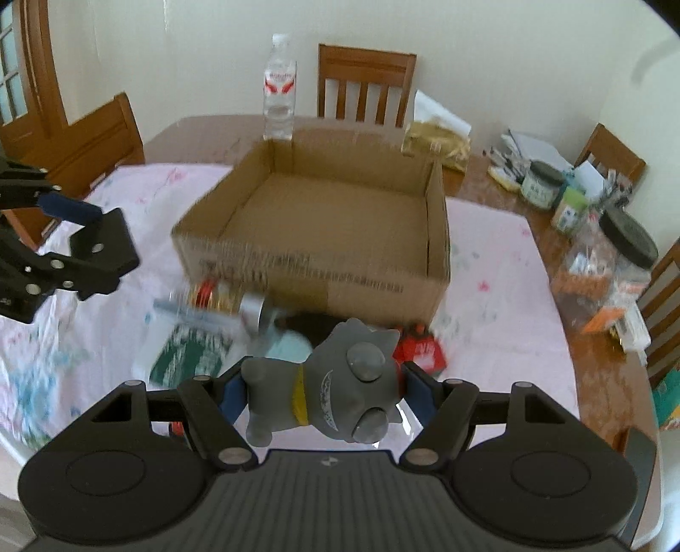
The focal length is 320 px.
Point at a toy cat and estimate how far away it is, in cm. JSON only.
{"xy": [335, 382], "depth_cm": 11.0}
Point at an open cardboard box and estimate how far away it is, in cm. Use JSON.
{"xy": [340, 221], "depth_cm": 38.7}
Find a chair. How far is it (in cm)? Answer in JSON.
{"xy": [365, 85], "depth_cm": 106.7}
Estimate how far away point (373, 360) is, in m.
0.114
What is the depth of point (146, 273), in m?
0.328
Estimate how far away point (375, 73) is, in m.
1.018
